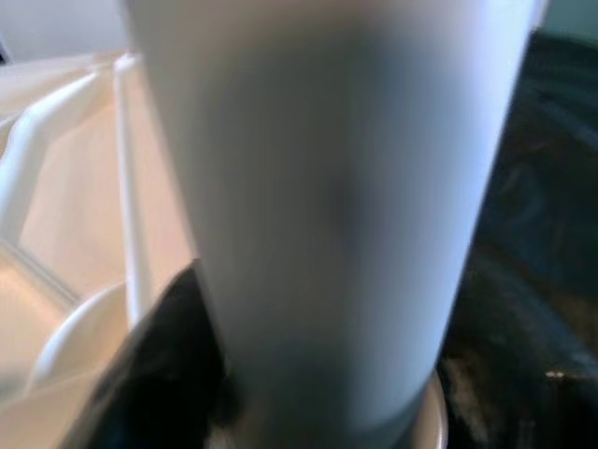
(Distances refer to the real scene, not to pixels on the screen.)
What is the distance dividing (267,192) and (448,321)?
0.04 meters

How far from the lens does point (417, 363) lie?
5.8cm

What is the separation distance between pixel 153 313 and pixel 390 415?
0.04 metres

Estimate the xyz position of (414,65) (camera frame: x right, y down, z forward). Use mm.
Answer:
(15, -20, 49)

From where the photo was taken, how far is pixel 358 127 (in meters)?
0.05

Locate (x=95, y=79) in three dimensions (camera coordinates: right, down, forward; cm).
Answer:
(-17.9, -12.4, 33.3)

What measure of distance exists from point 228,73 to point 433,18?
0.03m

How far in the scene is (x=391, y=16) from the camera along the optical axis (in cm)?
4.6

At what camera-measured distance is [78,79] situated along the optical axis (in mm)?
332

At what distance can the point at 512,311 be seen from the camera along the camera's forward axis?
0.06 metres

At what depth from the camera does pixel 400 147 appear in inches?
2.05

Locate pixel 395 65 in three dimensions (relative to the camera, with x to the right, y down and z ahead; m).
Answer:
(0.012, -0.020, 0.048)

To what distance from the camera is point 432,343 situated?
0.06m

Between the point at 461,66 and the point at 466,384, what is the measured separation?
0.152 feet

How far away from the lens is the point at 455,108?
0.178 ft

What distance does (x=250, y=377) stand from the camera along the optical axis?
0.06 metres
